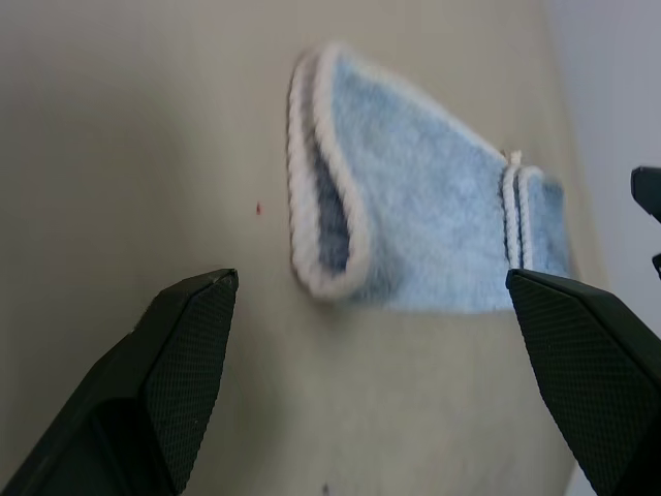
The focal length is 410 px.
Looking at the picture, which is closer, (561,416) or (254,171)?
(561,416)

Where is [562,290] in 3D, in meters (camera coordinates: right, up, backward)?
(0.045, -0.008, -0.079)

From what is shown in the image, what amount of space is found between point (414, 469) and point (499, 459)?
0.097m

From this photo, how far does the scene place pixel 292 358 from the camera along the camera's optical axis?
5.11 inches

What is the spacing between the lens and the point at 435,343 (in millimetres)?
205

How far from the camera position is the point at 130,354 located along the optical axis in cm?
6.2

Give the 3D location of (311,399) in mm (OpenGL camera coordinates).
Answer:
(-7, -50, -135)

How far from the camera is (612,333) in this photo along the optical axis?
64mm

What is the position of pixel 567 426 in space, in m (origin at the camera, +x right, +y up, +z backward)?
(0.045, -0.034, -0.076)

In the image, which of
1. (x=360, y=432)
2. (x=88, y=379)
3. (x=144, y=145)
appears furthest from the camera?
(x=360, y=432)

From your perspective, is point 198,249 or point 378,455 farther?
point 378,455

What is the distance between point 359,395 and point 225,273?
0.088 metres

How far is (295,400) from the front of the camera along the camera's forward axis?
0.129 m

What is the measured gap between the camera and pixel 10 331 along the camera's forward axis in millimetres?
74

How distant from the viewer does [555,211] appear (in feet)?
1.151

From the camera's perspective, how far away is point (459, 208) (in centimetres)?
22.5

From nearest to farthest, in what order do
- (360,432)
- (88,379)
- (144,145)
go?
(88,379) → (144,145) → (360,432)

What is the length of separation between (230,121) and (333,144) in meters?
0.032

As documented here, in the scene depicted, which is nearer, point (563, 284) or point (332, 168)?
point (563, 284)

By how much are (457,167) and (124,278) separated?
0.191m

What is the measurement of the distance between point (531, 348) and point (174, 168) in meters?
0.096

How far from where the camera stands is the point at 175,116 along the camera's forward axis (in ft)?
0.346
